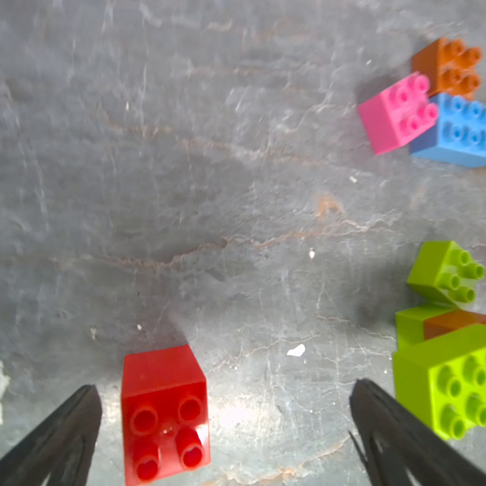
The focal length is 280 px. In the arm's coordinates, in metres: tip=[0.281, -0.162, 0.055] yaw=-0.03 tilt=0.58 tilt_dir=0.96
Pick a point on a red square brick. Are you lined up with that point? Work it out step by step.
Red square brick: pixel (166, 414)
Where the gripper would land: (204, 370)
Error right in the picture ~ -0.018 m
Error up in the picture ~ -0.010 m
Picture right, in the arm's axes = (cos(yaw), sin(yaw)) = (cos(-0.03), sin(-0.03)) = (1.000, -0.030)
Picture up, in the arm's axes = (-sin(yaw), cos(yaw)) = (0.030, 1.000)
Move = error right * picture right + error up * picture up = -0.018 * (1.000, -0.030) + (-0.010) * (0.030, 1.000) = (-0.018, -0.009) m
New position = tip + move = (0.281, -0.162) + (-0.018, -0.009) = (0.263, -0.171) m
Distance to move = sqrt((-0.018)**2 + (-0.009)**2) = 0.02012 m
Lined up (within 0.02 m)? 0.02012 >= 0.02, so no
